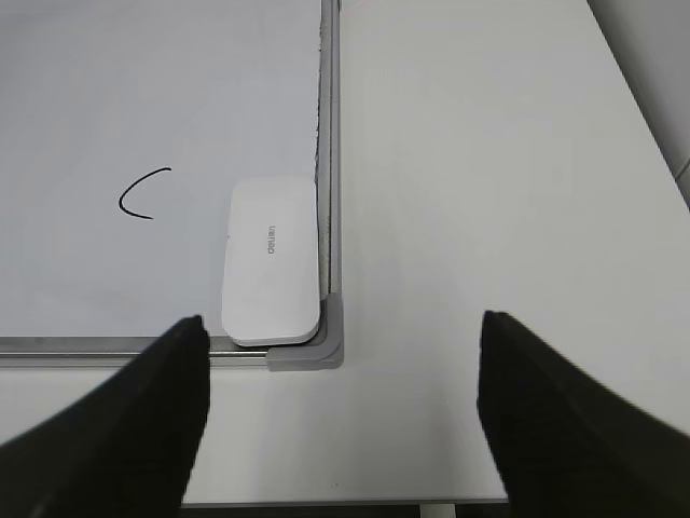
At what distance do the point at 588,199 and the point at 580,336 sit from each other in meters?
0.12

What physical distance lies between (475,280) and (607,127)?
0.21 meters

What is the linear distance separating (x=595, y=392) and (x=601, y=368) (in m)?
0.28

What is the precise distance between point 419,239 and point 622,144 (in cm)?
20.5

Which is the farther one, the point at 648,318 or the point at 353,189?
the point at 353,189

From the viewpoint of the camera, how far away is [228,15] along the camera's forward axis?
1.856 ft

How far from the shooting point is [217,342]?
329mm

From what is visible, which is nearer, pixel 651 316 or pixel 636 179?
pixel 651 316

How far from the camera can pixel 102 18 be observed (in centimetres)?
56.2

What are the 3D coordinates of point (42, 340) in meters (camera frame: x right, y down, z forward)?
(-0.191, 0.063, 0.334)

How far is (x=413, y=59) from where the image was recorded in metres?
0.53

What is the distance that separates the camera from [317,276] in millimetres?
349

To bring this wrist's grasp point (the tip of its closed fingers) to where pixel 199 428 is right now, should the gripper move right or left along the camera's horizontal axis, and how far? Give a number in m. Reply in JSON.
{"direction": "left", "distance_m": 0.030}

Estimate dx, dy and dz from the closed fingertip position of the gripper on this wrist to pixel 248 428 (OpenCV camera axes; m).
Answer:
(-0.056, 0.084, 0.187)

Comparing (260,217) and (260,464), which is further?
(260,217)

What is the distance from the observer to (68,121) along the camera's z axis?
461 millimetres

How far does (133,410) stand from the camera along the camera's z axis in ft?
0.27

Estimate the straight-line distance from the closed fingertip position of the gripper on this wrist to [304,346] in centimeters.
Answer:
20.8

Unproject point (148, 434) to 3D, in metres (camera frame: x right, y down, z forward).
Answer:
(-0.033, 0.032, 0.087)

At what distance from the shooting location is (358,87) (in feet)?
1.64

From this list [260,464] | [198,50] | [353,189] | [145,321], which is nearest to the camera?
[260,464]

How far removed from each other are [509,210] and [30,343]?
341mm

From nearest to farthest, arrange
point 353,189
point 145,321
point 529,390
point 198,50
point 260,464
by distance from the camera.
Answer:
point 529,390 < point 260,464 < point 145,321 < point 353,189 < point 198,50

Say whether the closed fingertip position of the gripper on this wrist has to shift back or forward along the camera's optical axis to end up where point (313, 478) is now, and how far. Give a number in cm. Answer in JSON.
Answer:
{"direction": "forward", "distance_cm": 17.0}

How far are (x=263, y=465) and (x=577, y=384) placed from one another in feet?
0.81

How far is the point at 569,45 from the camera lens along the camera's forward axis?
0.54 m

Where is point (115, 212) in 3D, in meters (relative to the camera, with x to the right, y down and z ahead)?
(-0.174, -0.020, 0.399)
